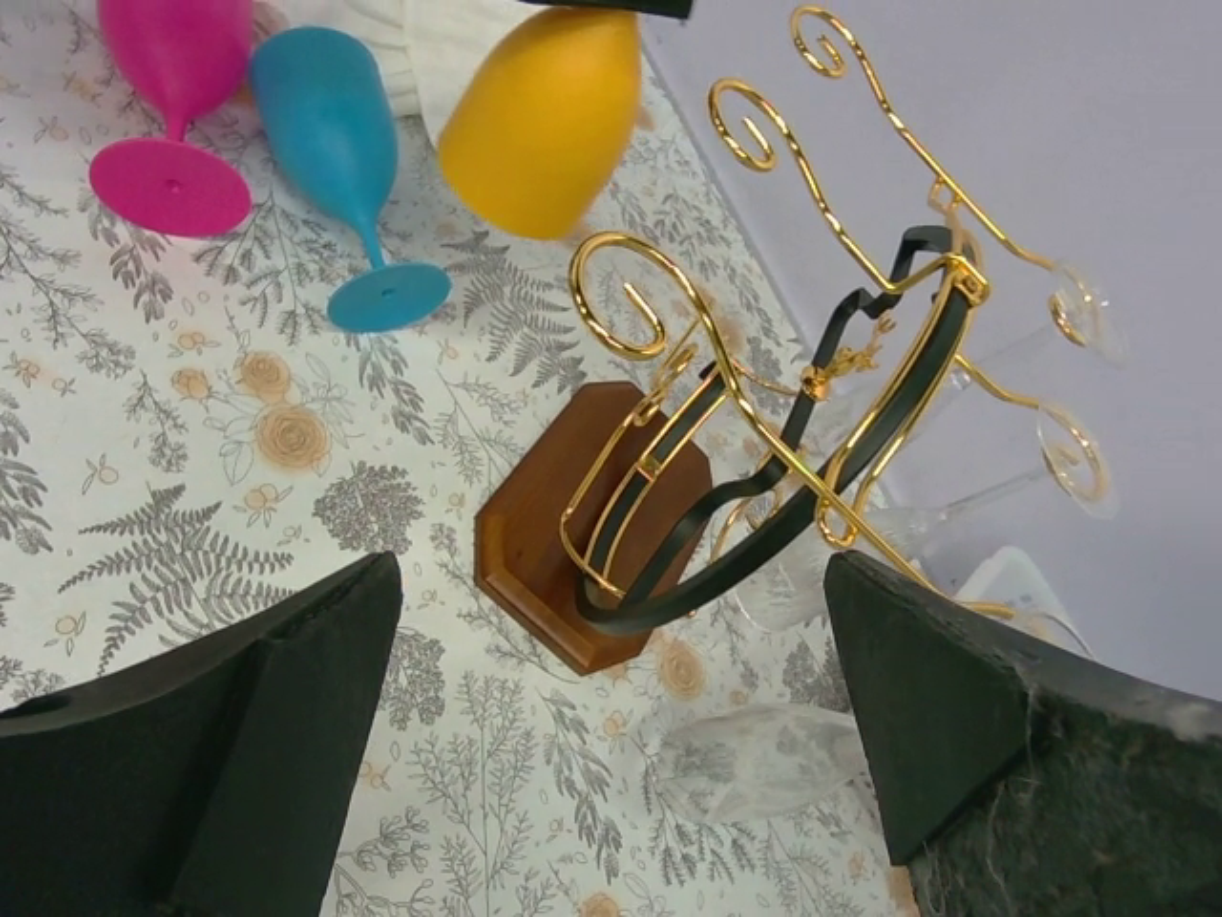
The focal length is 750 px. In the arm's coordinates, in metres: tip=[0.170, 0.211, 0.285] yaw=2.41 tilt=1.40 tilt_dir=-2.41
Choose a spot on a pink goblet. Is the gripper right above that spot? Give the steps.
Pink goblet: pixel (180, 48)
Where the gripper would land: (298, 737)
Offset right in the image ≈ -0.144 m
Offset up in the image ≈ 0.341 m
Image right, in the arm's axes = (cos(yaw), sin(yaw)) = (cos(2.41), sin(2.41)) = (-0.744, 0.668)
Image up, in the arm's axes = (-sin(yaw), cos(yaw)) = (-0.668, -0.744)
Move = offset right × image right + offset up × image up = -0.144 × (-0.744, 0.668) + 0.341 × (-0.668, -0.744) = (-0.121, -0.350) m
Goal = tip + move = (0.170, 0.211) + (-0.121, -0.350) = (0.049, -0.139) m
Length of the move = √((-0.121)² + (-0.350)²) = 0.370 m
Lined up (within 0.02 m)? 0.370 ≥ 0.02, so no
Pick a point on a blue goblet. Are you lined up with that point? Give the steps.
Blue goblet: pixel (316, 85)
Where the gripper would land: (298, 737)
Offset right in the image ≈ -0.075 m, after correcting for the viewing angle (in raw pixels, the point is right of the landing spot)
Offset up in the image ≈ 0.353 m
Image right, in the arm's axes = (cos(yaw), sin(yaw)) = (cos(2.41), sin(2.41)) = (-0.744, 0.668)
Image up, in the arm's axes = (-sin(yaw), cos(yaw)) = (-0.668, -0.744)
Move = offset right × image right + offset up × image up = -0.075 × (-0.744, 0.668) + 0.353 × (-0.668, -0.744) = (-0.180, -0.313) m
Goal = tip + move = (0.170, 0.211) + (-0.180, -0.313) = (-0.010, -0.102) m
Length of the move = √((-0.180)² + (-0.313)²) = 0.361 m
Lined up (within 0.02 m)? 0.361 ≥ 0.02, so no
